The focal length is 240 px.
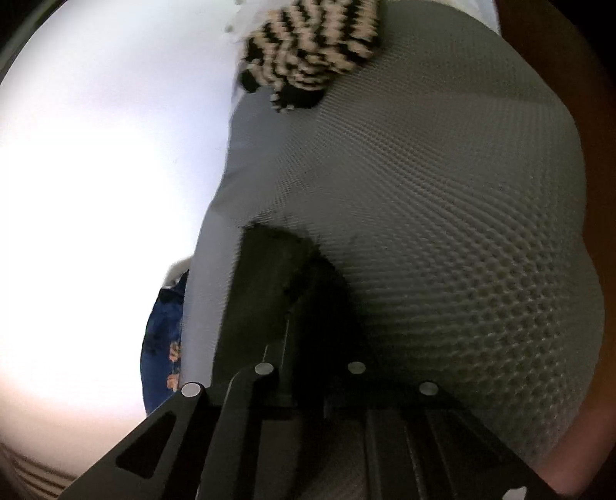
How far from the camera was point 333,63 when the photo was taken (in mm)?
204

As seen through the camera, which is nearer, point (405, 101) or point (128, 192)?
point (405, 101)

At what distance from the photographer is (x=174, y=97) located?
0.407 meters

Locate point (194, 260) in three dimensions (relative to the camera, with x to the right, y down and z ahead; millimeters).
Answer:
(-243, 1, 482)

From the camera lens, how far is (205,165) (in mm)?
504

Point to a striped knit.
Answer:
(308,50)

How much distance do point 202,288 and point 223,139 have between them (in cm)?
36.6

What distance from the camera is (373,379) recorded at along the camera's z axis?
2.99 inches

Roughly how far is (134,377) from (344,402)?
2.597 feet

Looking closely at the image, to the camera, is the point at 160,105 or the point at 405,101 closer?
the point at 405,101

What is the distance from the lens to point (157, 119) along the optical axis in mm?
406

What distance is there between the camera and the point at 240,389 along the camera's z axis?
2.79 inches

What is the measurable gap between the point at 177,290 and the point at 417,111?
570 millimetres

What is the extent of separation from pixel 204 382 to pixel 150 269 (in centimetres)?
33.3

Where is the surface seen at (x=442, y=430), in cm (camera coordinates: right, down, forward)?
(4.0, 5.0, 4.7)

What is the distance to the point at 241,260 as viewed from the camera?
8.67 inches

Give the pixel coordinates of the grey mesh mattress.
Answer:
(442, 215)

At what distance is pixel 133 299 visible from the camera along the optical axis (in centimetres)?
49.7

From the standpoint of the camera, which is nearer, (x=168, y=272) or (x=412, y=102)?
(x=412, y=102)
